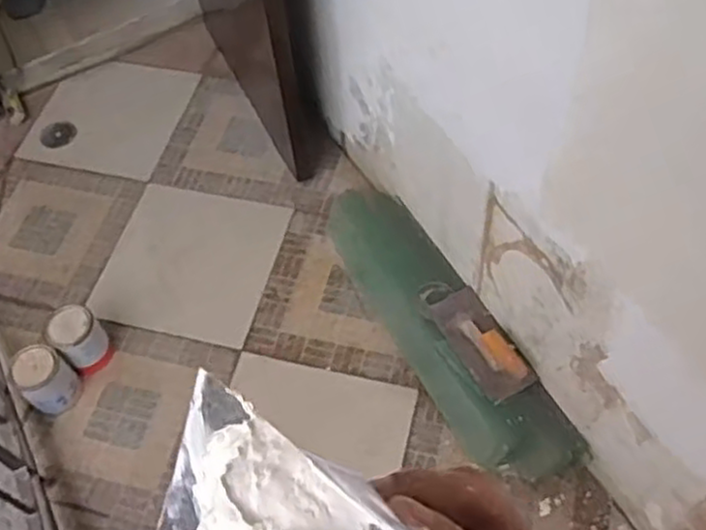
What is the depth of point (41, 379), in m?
1.496
